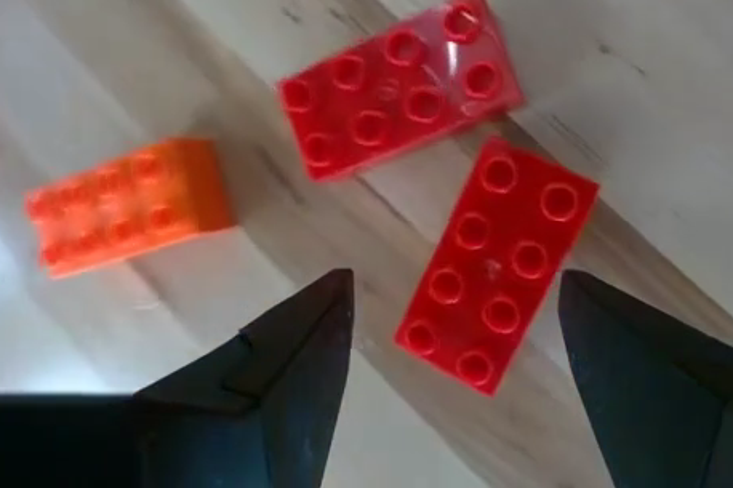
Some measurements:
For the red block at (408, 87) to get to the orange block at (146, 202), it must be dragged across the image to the left.
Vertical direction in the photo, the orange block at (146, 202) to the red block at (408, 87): up.
